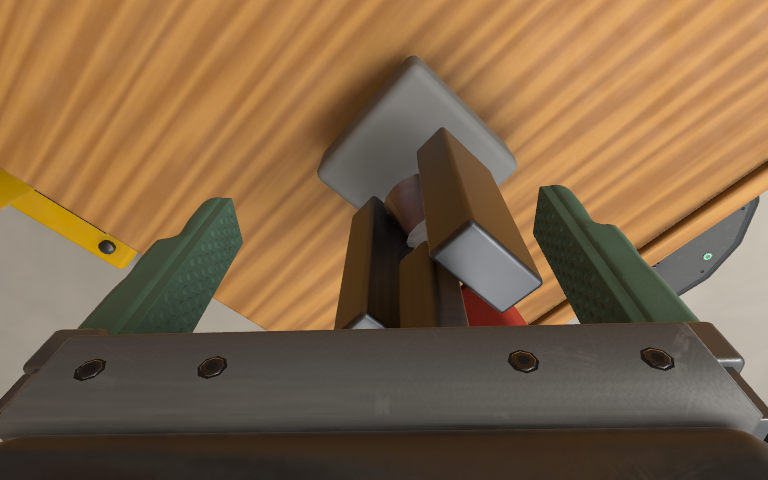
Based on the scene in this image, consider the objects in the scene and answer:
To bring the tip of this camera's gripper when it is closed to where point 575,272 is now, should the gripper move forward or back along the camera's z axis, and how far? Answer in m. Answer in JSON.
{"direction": "back", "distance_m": 0.040}

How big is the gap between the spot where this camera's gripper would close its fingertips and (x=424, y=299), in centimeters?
5.1

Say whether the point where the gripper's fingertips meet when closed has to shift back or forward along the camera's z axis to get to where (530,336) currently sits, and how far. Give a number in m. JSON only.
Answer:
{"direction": "back", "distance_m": 0.089}

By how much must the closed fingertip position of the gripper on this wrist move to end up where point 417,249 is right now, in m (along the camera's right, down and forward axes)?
(0.018, 0.014, 0.069)

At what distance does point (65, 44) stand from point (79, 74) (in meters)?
0.023

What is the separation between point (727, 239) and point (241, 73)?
3.677ft

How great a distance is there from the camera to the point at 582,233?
0.127 meters

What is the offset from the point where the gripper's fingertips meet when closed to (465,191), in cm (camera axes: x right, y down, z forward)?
(3.8, -1.4, 4.1)

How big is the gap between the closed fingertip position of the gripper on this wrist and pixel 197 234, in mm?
65

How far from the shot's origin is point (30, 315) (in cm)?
150.6

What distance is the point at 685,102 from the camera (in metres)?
0.369

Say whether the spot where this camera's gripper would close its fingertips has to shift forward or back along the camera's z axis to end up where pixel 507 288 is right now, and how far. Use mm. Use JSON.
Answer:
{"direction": "forward", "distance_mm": 34}

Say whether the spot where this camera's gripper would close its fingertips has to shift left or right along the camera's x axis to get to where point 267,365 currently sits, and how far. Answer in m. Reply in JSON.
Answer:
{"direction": "left", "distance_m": 0.019}

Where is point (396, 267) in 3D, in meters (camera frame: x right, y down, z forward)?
(0.007, 0.016, 0.262)

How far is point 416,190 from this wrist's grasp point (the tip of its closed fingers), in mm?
120

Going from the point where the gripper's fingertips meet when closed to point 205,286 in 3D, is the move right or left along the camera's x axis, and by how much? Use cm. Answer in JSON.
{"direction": "left", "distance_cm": 5.6}

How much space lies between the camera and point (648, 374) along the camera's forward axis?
0.218 ft

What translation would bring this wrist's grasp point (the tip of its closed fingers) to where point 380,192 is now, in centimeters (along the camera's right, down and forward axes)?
(-0.3, -3.0, 19.7)

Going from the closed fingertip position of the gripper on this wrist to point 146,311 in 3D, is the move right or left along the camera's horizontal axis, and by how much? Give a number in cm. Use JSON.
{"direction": "left", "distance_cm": 5.8}

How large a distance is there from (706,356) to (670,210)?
42.2 centimetres
